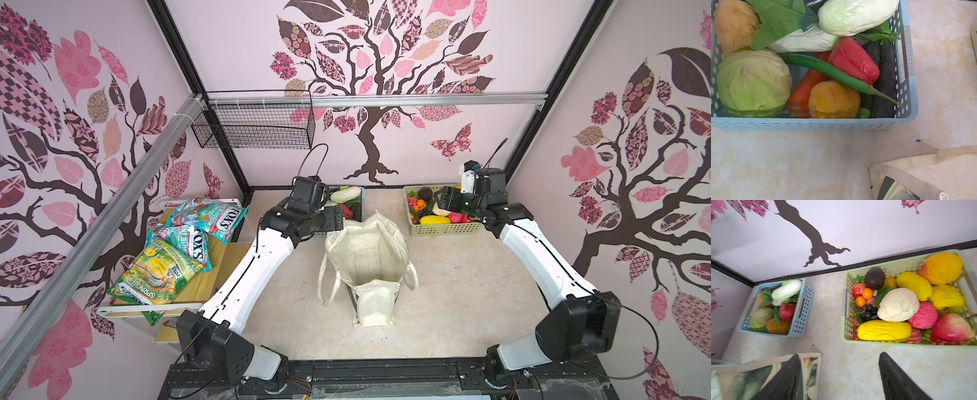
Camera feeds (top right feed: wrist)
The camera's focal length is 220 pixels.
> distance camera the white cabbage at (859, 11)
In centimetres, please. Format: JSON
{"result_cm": 30.2}
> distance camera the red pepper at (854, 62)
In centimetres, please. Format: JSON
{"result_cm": 31.5}
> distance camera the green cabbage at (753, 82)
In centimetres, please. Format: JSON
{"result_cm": 27.0}
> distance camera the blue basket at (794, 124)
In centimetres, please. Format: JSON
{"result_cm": 29.9}
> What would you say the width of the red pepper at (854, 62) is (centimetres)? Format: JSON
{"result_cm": 4.0}
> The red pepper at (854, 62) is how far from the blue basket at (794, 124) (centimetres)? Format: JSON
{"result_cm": 11.6}
